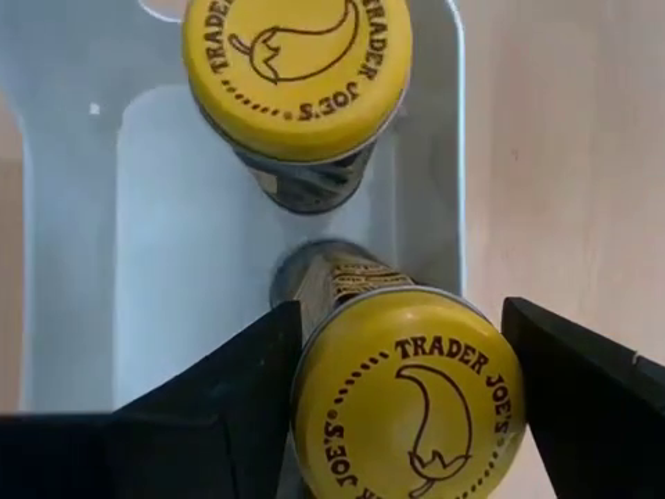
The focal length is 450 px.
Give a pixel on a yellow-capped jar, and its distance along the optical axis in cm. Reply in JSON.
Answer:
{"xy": [409, 399], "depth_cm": 7.6}

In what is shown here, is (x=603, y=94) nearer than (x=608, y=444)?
No

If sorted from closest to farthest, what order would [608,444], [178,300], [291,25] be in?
[608,444] < [291,25] < [178,300]

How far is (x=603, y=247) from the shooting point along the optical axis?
20.3cm

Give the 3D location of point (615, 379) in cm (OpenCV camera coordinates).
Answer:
(4.2, 1.9, 6.5)

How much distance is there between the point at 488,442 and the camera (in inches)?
3.11

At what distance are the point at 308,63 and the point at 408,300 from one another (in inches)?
1.95

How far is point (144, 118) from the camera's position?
195 millimetres

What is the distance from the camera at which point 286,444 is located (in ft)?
0.297

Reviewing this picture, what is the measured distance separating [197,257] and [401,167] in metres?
0.097

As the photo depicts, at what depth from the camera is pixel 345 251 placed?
0.187 m

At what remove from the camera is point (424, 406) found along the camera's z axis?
3.02 inches

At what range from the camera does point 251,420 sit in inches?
2.76

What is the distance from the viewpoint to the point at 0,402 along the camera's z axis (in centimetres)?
19.6

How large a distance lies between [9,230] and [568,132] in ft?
0.830

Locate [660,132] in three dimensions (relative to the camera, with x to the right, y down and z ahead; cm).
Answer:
(15.6, -5.6, 20.5)

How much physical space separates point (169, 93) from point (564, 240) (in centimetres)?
18.8
